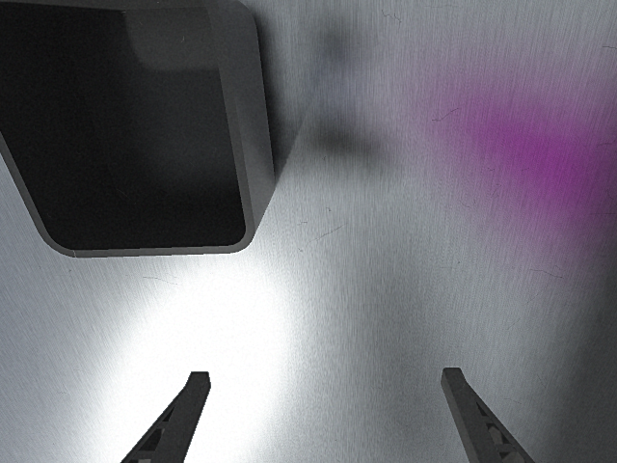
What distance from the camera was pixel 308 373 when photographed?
0.953ft

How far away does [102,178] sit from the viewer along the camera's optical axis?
212 mm

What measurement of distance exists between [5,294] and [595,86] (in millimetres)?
405

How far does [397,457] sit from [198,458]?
7.74 inches

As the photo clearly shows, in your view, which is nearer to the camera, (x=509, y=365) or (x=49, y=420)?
(x=509, y=365)

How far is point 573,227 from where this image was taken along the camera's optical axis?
21.3 cm

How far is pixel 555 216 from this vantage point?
8.31 inches

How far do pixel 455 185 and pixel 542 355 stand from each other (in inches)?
6.69

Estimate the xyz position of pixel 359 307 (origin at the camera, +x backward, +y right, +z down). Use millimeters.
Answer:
(-255, 39, 56)

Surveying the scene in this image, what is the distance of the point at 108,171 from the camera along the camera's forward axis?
0.713 ft

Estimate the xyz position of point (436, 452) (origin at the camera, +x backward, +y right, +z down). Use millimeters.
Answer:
(-329, 125, 215)

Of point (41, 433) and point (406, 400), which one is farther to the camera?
point (41, 433)

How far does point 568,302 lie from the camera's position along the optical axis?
0.787 feet

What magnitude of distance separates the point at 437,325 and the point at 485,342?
0.04m

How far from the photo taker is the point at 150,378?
305mm

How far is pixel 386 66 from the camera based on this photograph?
0.18 metres

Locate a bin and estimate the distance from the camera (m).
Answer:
(123, 119), 0.203 m
